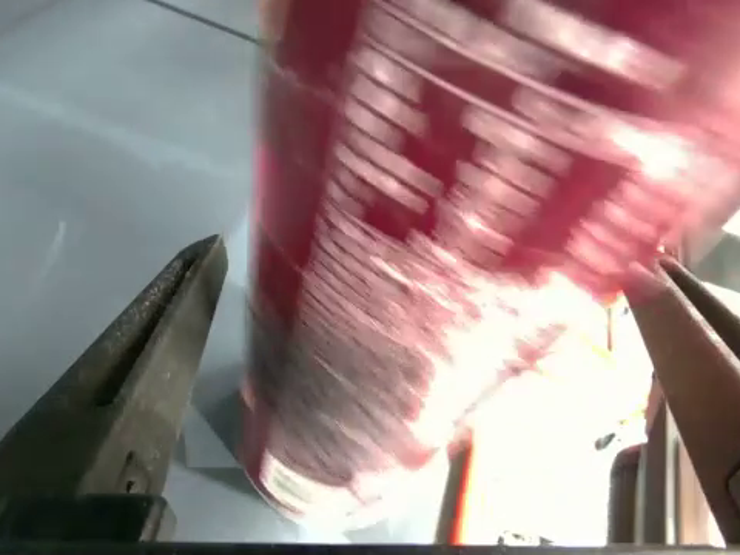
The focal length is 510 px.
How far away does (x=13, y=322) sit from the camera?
0.576 feet

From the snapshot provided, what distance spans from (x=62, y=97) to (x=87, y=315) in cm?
12.4

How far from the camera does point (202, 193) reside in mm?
236

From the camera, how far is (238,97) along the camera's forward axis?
0.921ft

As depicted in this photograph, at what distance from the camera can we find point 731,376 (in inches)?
3.34

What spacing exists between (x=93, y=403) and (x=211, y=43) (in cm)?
27.8

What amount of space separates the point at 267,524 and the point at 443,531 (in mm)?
62

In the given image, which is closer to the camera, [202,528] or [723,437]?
[723,437]

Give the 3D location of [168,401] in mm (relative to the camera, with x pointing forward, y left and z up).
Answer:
(94, 38, -23)

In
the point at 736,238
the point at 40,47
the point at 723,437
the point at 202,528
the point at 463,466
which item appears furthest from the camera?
the point at 736,238

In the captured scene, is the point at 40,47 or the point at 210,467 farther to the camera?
the point at 40,47

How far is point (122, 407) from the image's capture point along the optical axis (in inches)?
3.05

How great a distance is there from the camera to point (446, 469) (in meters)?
0.19

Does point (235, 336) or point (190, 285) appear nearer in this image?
point (190, 285)

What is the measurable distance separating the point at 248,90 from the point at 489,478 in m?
0.24

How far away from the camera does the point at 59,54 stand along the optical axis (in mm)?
259

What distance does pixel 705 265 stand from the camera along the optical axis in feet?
1.32

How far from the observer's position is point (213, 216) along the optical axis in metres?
0.23

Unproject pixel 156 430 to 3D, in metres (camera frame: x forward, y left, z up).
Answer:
(0.088, 0.037, -0.027)

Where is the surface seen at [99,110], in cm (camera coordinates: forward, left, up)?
(24.6, 13.1, 8.1)

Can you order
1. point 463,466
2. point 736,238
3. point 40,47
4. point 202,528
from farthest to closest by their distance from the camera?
1. point 736,238
2. point 40,47
3. point 463,466
4. point 202,528

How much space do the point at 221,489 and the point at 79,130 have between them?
17.7cm

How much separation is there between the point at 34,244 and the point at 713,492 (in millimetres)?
226
